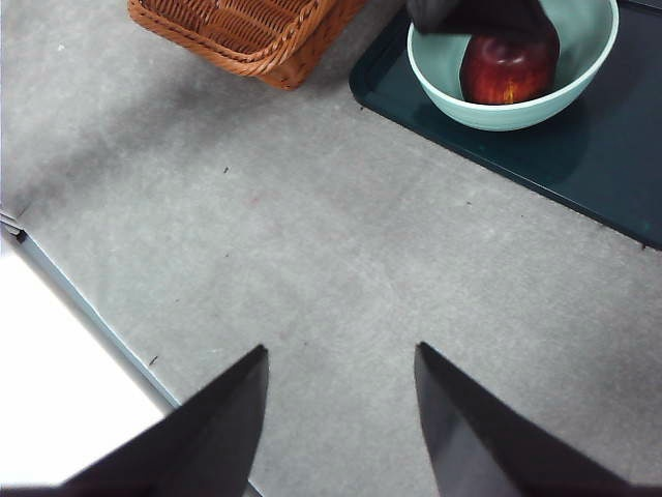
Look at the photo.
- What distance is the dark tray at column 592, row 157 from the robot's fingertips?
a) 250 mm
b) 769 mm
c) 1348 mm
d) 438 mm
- a
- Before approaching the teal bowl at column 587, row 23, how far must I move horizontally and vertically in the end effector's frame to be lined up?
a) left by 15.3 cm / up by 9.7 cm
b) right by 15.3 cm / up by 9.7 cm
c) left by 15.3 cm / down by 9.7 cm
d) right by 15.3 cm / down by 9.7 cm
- b
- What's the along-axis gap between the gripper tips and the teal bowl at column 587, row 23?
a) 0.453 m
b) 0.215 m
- b
